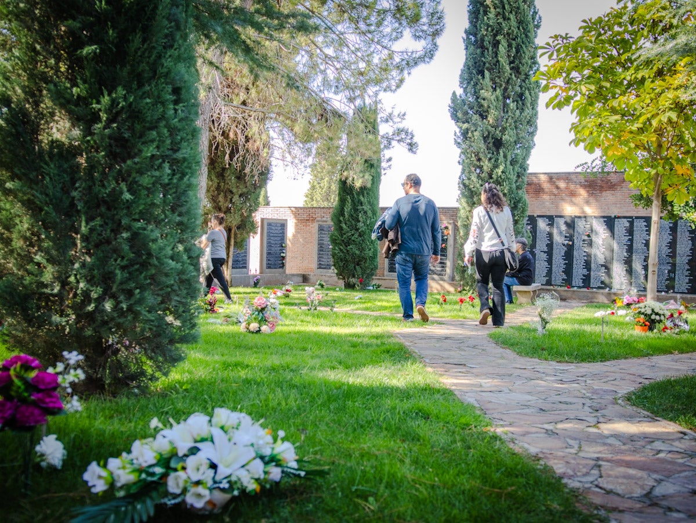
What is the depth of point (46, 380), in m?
2.107
